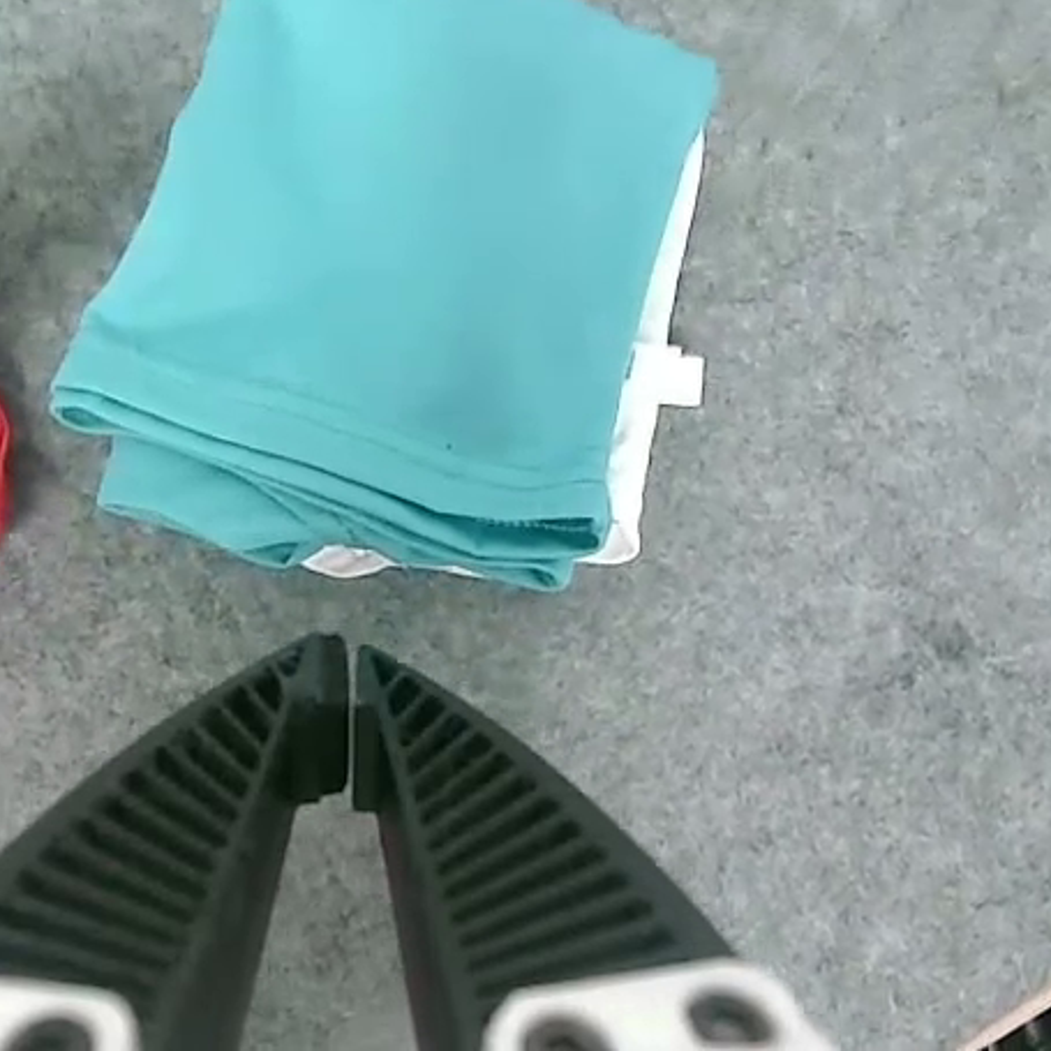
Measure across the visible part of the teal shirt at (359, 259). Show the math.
Physical span: about 16.0 cm
Edge pixels: (155, 187), (703, 382)
Span in pixels = sqrt((703 - 155)^2 + (382 - 187)^2) = 582 px
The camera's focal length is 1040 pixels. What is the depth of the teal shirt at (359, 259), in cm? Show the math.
Depth = focal length * physical span / span in pixels = 1040 * 16.0 / 582 = 28.6 cm
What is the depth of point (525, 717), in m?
0.303
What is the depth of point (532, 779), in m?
0.104
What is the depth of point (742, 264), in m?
0.337
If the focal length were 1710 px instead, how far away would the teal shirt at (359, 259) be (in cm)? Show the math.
Depth = focal length * physical span / span in pixels = 1710 * 16.0 / 582 = 47.0 cm
